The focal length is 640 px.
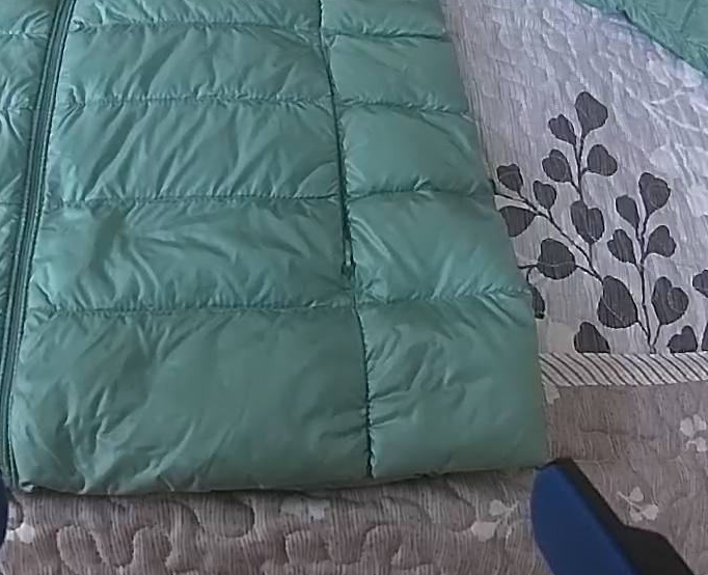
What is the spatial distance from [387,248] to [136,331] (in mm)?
118

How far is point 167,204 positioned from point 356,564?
18.4 cm

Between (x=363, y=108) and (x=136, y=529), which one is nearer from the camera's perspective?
(x=136, y=529)

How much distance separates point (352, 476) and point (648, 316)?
0.628 feet

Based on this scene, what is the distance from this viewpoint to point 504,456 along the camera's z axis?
0.268m

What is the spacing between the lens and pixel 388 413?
0.265 m

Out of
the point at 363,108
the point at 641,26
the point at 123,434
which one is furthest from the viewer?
the point at 641,26

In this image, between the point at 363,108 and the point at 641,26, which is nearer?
the point at 363,108

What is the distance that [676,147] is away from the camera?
0.374 meters

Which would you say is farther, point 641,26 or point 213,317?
point 641,26

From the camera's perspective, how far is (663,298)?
33.8 cm

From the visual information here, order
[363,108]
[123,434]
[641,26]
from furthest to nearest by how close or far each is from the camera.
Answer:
[641,26], [363,108], [123,434]

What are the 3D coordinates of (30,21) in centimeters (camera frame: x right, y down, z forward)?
(-17.4, -15.0, 30.2)

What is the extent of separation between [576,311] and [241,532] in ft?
0.657

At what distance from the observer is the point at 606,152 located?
0.361 m

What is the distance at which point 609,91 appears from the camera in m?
0.377

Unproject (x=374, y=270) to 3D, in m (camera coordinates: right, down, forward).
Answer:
(0.009, -0.008, 0.291)

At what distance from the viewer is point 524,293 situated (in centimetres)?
29.3

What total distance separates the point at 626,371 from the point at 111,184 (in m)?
0.278

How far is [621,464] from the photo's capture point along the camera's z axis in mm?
304

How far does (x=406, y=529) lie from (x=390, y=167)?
0.553 ft

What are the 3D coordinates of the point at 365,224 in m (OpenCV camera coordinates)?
(0.006, -0.029, 0.297)

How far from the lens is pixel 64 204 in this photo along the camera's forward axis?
28.1 centimetres
